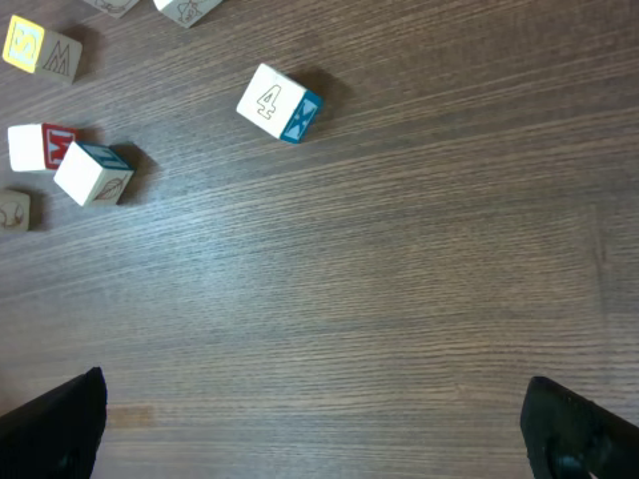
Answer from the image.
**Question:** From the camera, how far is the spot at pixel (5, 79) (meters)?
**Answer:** 0.319

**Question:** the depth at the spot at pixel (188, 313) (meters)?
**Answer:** 0.291

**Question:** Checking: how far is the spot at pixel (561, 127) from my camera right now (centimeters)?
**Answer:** 21.8

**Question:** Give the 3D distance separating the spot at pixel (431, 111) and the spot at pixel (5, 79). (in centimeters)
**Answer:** 31.3

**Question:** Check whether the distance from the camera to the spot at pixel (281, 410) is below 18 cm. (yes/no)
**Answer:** no

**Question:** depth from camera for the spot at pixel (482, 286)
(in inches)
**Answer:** 9.3

